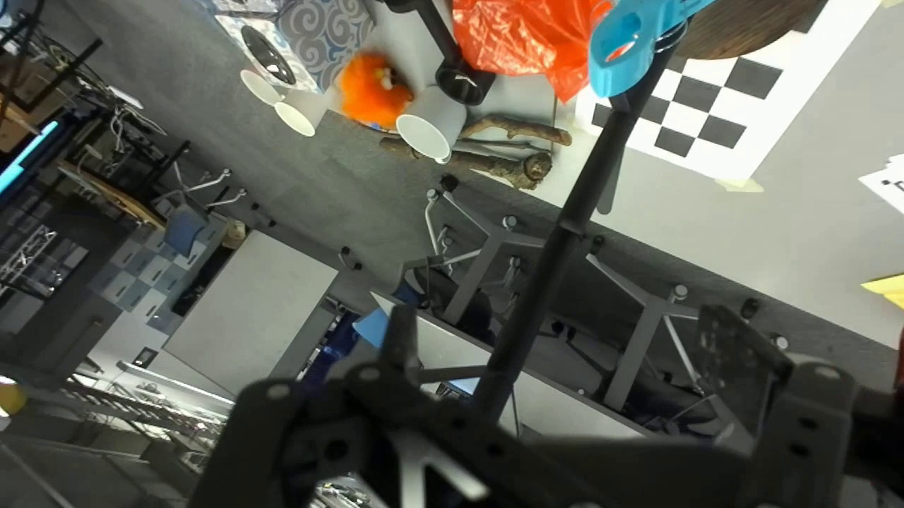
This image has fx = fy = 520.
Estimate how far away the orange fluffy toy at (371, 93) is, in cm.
78.0
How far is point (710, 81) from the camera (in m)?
0.511
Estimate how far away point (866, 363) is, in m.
1.861
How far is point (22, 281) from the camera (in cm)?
515.6
